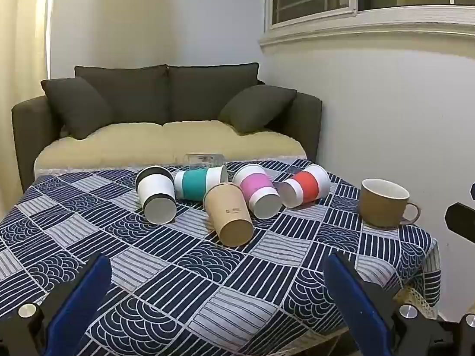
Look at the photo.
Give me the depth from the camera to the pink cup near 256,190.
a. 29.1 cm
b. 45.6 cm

b

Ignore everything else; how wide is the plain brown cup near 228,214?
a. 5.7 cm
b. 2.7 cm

a

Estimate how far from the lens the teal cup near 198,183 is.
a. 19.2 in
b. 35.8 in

a

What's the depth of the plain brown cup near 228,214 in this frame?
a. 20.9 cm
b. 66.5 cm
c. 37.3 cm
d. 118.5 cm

c

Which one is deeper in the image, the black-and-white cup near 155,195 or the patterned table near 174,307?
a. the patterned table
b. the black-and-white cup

b

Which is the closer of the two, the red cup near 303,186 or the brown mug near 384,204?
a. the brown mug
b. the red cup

a

